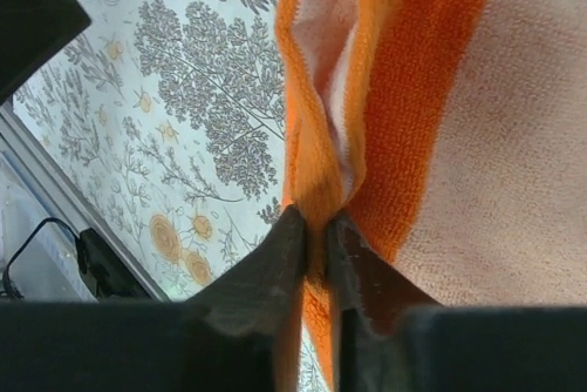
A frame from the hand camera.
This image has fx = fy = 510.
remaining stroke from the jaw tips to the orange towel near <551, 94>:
0.03 m
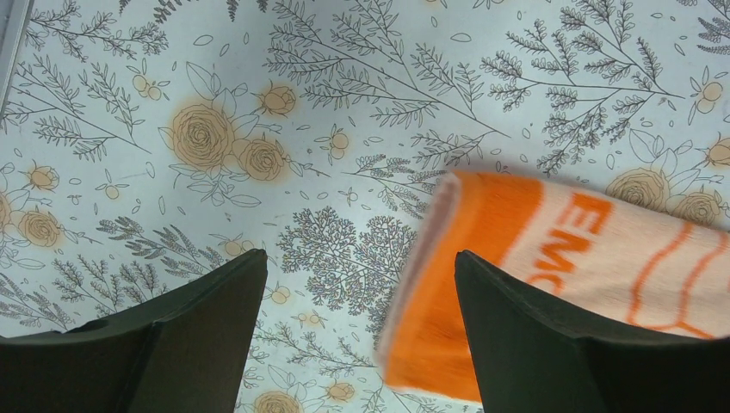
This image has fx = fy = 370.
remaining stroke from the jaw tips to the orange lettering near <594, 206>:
0.07 m
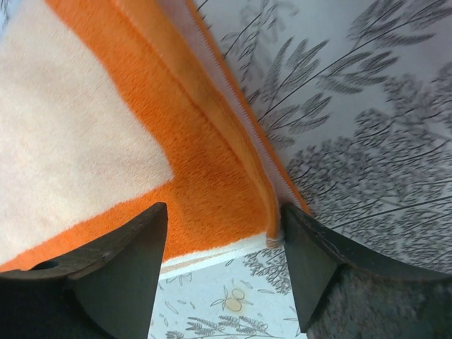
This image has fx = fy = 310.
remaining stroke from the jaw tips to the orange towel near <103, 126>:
0.05 m
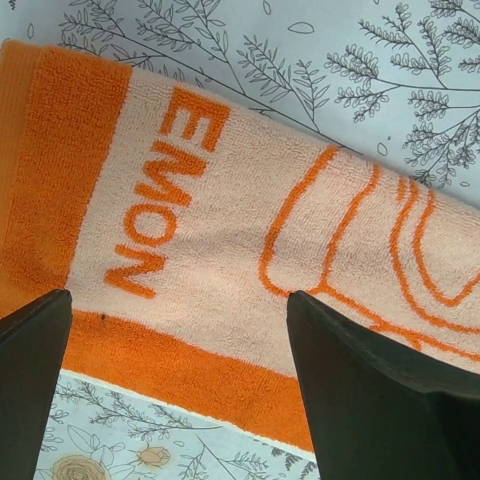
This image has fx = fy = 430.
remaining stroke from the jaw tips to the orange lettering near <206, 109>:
0.09 m
